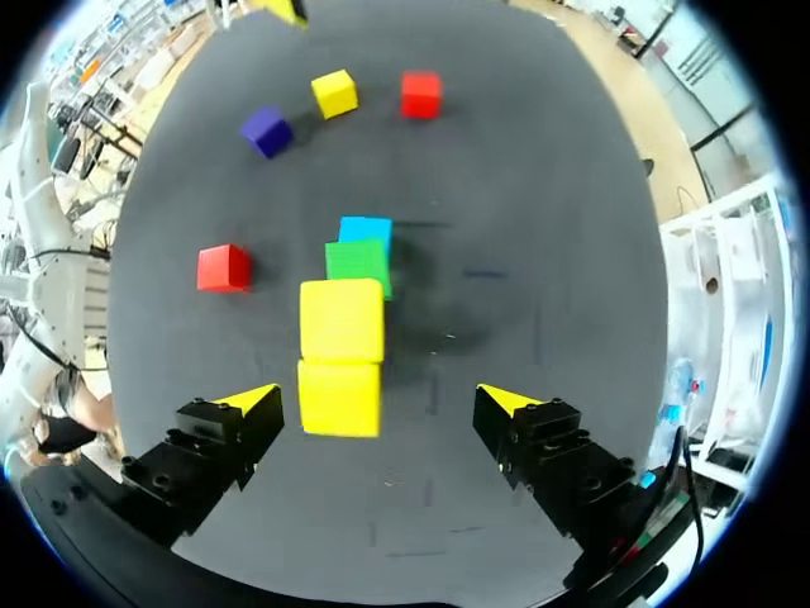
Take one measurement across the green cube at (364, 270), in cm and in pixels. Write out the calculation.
Physical size ≈ 2.9 cm
Edge pixels: (326, 273), (387, 269)
Apparent size = sqrt((387 - 326)^2 + (273 - 269)^2) = 61 px
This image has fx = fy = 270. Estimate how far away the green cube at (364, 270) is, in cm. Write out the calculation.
Distance from the camera = focal length * physical size / apparent size = 270 * 2.9 / 61 = 12.8 cm
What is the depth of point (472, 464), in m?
0.172
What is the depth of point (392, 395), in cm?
17.9
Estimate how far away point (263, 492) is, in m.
0.172
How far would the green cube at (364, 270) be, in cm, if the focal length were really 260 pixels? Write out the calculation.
Distance from the camera = focal length * physical size / apparent size = 260 * 2.9 / 61 = 12.4 cm
